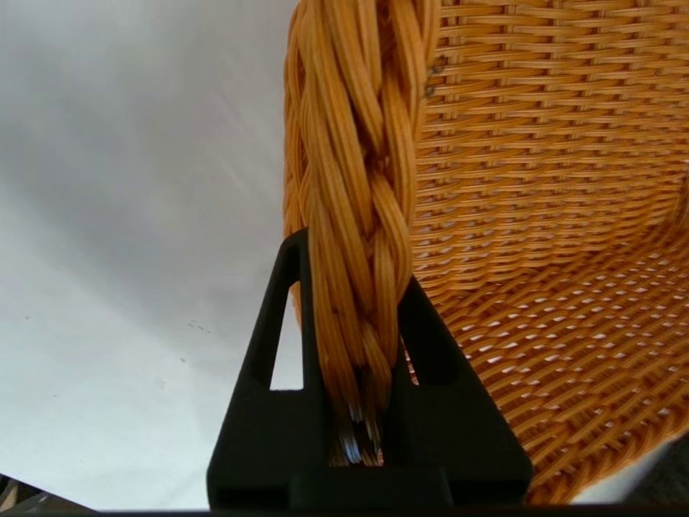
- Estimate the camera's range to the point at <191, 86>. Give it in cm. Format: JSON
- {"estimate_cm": 16.8}
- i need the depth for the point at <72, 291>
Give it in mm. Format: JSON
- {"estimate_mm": 180}
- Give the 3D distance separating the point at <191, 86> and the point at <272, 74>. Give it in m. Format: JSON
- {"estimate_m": 0.031}
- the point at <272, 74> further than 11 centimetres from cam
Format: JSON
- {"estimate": true}
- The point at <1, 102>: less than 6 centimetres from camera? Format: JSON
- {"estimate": false}
